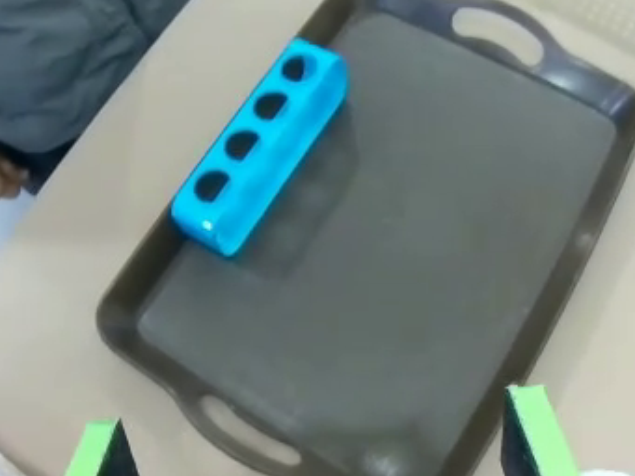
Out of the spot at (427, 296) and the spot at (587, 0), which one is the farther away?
The spot at (587, 0).
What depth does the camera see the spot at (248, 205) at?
49.0 cm.
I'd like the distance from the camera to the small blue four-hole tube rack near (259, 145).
47.6 cm.
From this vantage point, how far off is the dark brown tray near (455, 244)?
49.7 cm.
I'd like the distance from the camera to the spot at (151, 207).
53.6 cm.
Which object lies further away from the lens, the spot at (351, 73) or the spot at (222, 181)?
The spot at (351, 73).
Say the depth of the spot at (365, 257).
49.9 cm.
